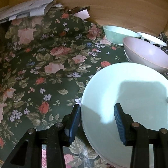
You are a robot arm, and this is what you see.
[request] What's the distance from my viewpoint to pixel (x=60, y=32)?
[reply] About 26.3 centimeters from the camera.
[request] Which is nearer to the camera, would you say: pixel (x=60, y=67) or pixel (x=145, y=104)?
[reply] Pixel (x=145, y=104).
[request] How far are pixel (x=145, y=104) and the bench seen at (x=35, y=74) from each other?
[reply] Roughly 23.3 centimeters in a straight line.
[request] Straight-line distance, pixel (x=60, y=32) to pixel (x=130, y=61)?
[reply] Straight line: 21.9 centimeters.
